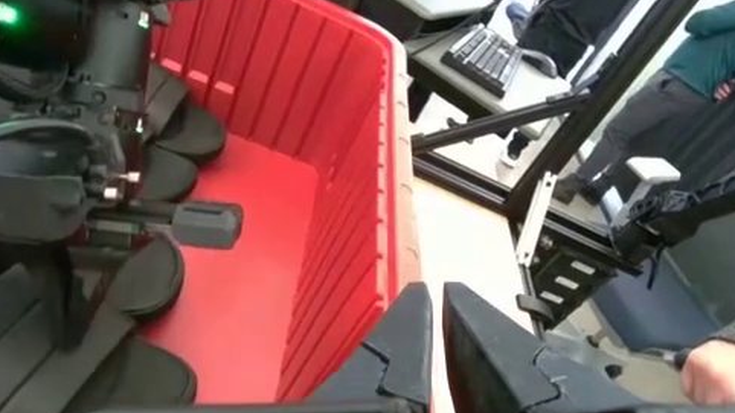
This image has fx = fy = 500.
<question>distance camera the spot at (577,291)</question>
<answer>around 87.6 centimeters</answer>
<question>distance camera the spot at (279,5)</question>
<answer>around 53.4 centimeters</answer>
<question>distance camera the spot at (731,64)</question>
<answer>around 259.1 centimeters</answer>
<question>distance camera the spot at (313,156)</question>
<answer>around 63.9 centimeters</answer>
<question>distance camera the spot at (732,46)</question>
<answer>around 255.1 centimeters</answer>
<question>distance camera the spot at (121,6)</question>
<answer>around 27.1 centimeters</answer>
